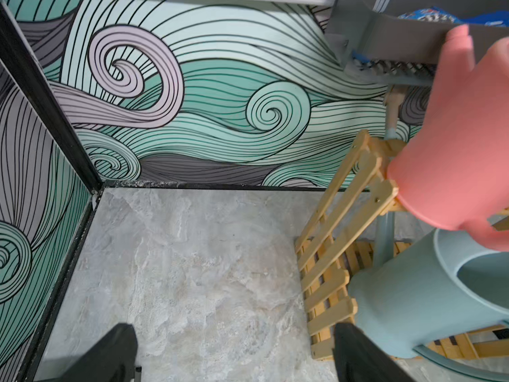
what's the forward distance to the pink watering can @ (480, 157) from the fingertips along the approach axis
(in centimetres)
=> 10.7 cm.
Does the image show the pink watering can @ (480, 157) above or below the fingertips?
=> Above.
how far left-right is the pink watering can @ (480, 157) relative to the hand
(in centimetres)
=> 18.9 cm right.
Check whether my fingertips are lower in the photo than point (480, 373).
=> No.
